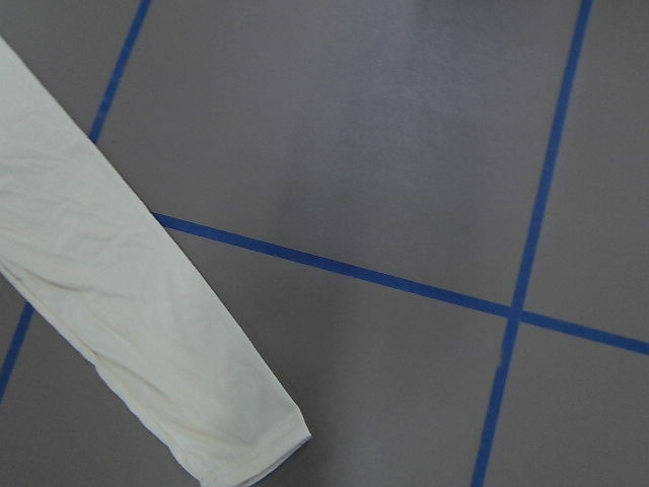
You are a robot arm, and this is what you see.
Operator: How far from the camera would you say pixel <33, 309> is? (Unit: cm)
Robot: 41 cm
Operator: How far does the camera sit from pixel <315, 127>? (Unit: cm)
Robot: 42 cm
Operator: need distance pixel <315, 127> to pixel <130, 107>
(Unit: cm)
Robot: 17 cm
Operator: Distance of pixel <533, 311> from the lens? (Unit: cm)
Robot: 40 cm
